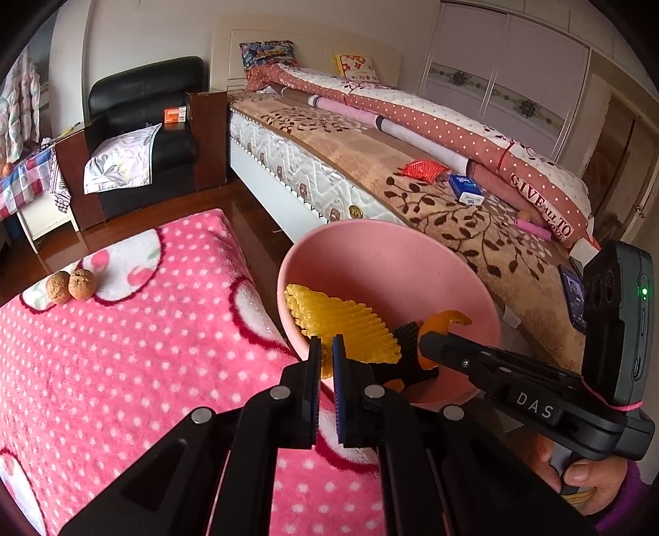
the single pink bin at (383, 248) camera range: 31.1 cm
more remote of point (431, 251) and the pink polka-dot blanket at (124, 363): point (431, 251)
range to point (204, 256): 24.6 cm
estimated depth of point (238, 194): 123.4 cm
point (238, 248) depth value: 29.3 cm
3D dist the pink polka-dot blanket at (124, 363) to the single pink bin at (383, 248): 31.0 cm
